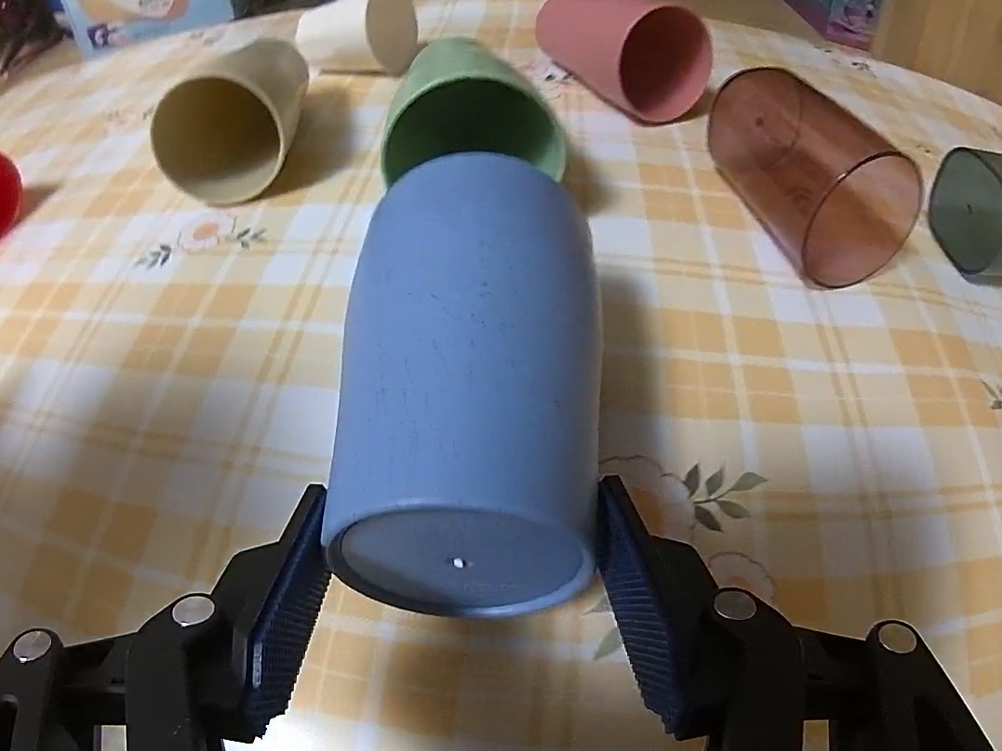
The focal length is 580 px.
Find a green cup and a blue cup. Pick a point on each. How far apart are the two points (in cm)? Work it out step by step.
Green cup: at (461, 100), depth ≈ 23.3 cm
Blue cup: at (467, 419), depth ≈ 9.7 cm
Difference across the image ≈ 12.3 cm
Depth difference = 23.3 − 9.7 = 13.6 cm
Straight-line distance = √(difference across the image² + depth difference²) = √(12.3² + 13.6²) = 18.3 cm
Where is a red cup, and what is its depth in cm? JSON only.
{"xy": [643, 55], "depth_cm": 30.0}
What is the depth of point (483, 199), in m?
0.129
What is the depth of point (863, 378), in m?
0.178
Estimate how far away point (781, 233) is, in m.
0.205
